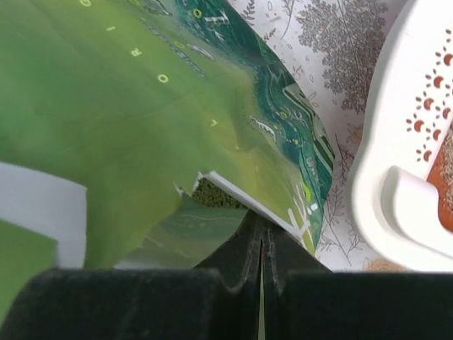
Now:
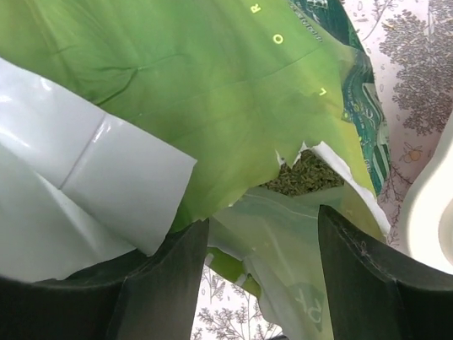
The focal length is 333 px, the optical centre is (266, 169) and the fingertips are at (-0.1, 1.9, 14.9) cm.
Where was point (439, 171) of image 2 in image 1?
[368, 153]
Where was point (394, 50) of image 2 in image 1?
[313, 39]
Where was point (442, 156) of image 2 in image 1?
[367, 138]
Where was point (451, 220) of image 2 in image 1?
[391, 194]
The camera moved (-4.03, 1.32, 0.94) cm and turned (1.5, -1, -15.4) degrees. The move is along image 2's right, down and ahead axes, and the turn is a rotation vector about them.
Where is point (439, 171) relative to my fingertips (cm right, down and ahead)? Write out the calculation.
Same point in image 1: (368, 153)
Lens distortion: small
With the camera's turn undone = (368, 153) rotated by (-1.5, 1, 15.4) degrees = (374, 190)
Parallax in x = 374 - 439 = -65 px
Pixels from centre = 374 - 266 = 108 px
Depth = (focal length × move right - pixels from centre × move ahead) / parallax = (333 × (-4.03) - 108 × 0.94) / (-65) = (-1341.99 - 101.52) / (-65) = -1443.51 / (-65) = 22.2 cm
Right of the camera ≈ 11.7 cm
Down from the camera ≈ 0.1 cm
Offset = (right, down, depth) - fingertips = (11.7, 0.1, 22.2) - (-0.1, 1.9, 14.9) = (11.8, -1.8, 7.3) cm
Between the fingers? no
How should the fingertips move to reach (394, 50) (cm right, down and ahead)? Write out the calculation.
Same point in image 1: (313, 39)
Lens distortion: small
With the camera's turn undone = (313, 39) rotated by (-1.5, 1, 15.4) degrees = (350, 66)
Parallax in x = 350 - 394 = -44 px
Pixels from centre = 350 - 266 = 84 px
Depth = (focal length × move right - pixels from centre × move ahead) / parallax = (333 × (-4.03) - 84 × 0.94) / (-44) = (-1341.99 - 78.96) / (-44) = -1420.95 / (-44) = 32.3 cm
Right of the camera ≈ 12.6 cm
Down from the camera ≈ -11.7 cm
Offset = (right, down, depth) - fingertips = (12.6, -11.7, 32.3) - (-0.1, 1.9, 14.9) = (12.7, -13.6, 17.4) cm
Between the fingers? no
